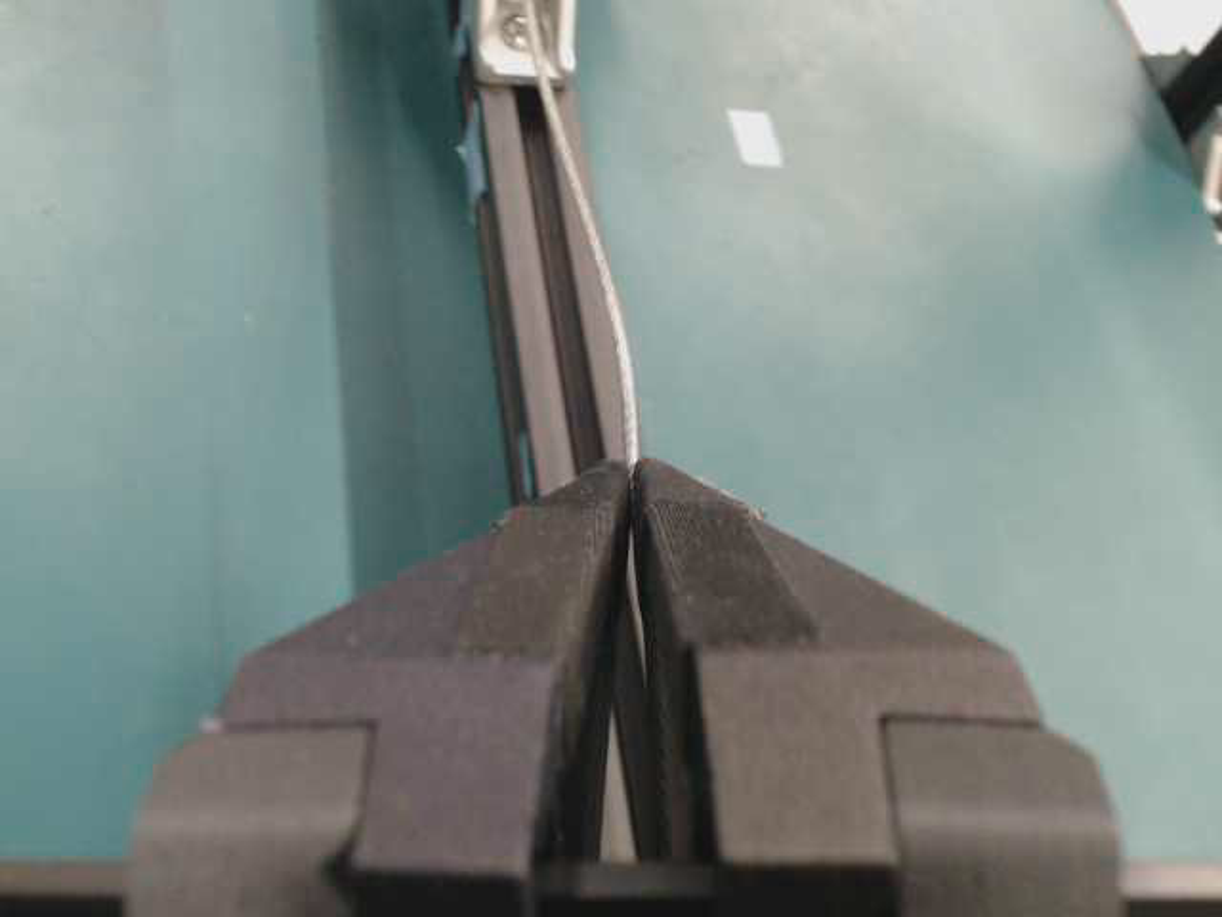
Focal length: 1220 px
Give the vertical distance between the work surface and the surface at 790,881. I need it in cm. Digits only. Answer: 15.5
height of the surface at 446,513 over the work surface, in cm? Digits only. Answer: 0.0
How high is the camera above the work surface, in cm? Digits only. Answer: 20.8
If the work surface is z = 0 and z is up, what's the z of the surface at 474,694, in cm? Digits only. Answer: 14.8
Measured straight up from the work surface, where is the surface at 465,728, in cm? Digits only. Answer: 14.9
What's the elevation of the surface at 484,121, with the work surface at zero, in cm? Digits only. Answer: 3.5
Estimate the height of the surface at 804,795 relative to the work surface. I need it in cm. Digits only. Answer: 15.4
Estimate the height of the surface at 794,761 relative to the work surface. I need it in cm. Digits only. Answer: 15.3
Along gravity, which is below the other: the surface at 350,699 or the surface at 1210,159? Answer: surface at 1210,159
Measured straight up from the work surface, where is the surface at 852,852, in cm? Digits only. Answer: 15.6
